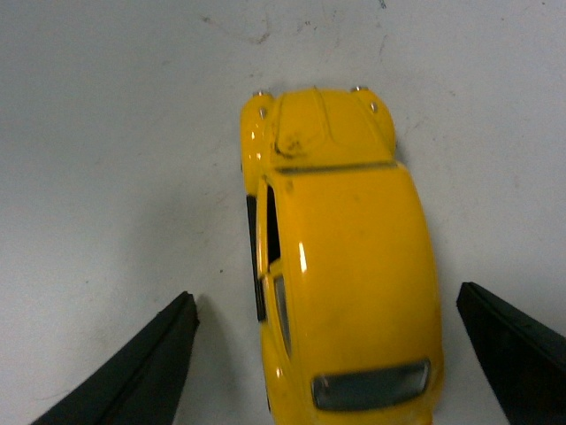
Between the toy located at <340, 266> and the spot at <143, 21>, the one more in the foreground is the toy located at <340, 266>.
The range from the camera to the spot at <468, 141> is one hundred thirty-one millimetres.
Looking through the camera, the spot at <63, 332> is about ninety-eight millimetres away.
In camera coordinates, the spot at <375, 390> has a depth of seventy-one millimetres.
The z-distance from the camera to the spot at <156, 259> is one hundred four millimetres.
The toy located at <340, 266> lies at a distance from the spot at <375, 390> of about twenty-six millimetres.
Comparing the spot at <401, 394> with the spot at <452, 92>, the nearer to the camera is the spot at <401, 394>.
